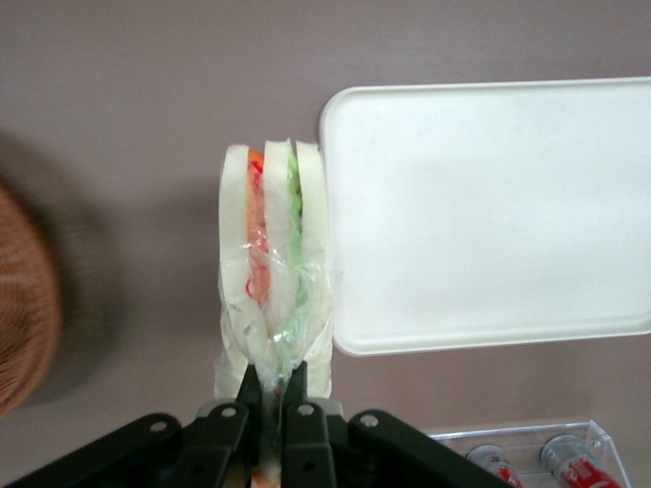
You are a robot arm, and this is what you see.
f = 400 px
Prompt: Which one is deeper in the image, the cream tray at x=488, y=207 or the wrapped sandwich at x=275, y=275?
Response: the cream tray

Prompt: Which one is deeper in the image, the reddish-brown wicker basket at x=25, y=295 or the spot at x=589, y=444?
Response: the spot at x=589, y=444

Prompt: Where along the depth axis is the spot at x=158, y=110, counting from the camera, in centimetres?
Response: The depth is 35.5 centimetres.

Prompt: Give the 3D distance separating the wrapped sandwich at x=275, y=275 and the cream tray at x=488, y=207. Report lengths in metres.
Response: About 0.312 metres, straight-line.

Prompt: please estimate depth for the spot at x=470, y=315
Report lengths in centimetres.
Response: About 42.7 centimetres from the camera.

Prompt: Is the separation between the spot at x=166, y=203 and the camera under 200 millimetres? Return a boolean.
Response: False

